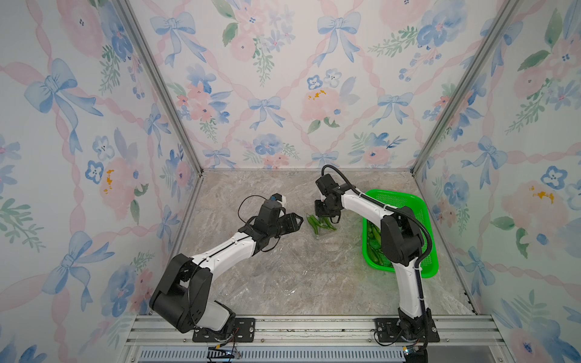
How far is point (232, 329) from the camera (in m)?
0.680
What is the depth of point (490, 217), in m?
0.786
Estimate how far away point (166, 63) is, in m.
0.846
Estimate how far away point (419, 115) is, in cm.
102.0
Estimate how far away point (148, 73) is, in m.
0.834
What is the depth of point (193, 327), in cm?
46.3
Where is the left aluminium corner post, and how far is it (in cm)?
(137, 24), 74.0 cm
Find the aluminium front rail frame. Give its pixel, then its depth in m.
(270, 331), 0.774 m
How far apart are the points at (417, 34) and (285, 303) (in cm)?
105.4
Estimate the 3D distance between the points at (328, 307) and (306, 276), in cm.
13.5
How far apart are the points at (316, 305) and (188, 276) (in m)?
0.500
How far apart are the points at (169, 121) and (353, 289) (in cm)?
103.3
